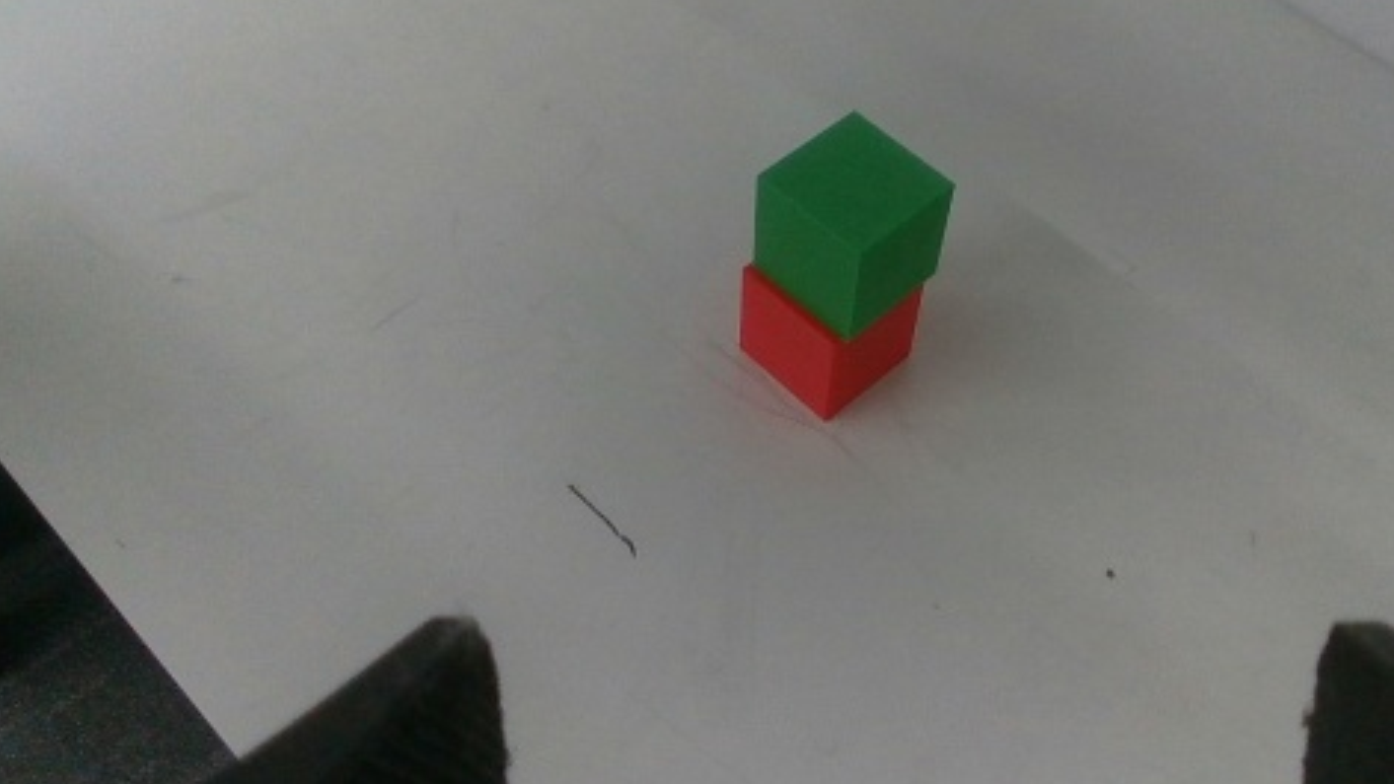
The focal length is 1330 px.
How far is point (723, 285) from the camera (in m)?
0.556
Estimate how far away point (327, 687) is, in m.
0.438
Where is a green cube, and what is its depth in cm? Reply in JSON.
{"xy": [850, 199], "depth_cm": 45.4}
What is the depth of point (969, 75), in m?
0.650
